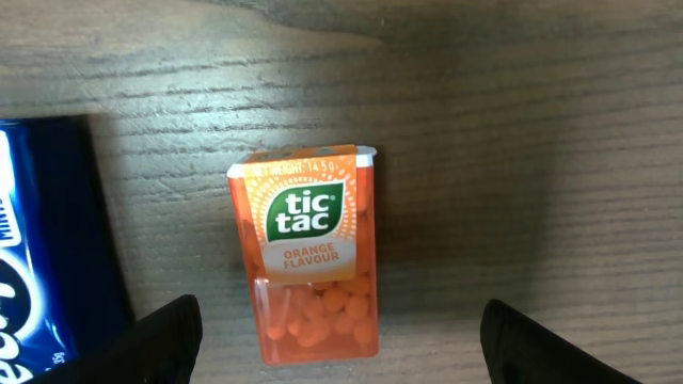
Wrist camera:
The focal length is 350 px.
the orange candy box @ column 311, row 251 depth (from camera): 9.4 cm.
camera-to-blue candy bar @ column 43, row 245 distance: 9.0 cm.
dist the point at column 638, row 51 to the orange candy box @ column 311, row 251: 11.3 cm.
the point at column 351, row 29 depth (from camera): 9.6 cm.
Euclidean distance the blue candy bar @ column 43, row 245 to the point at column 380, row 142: 9.6 cm.
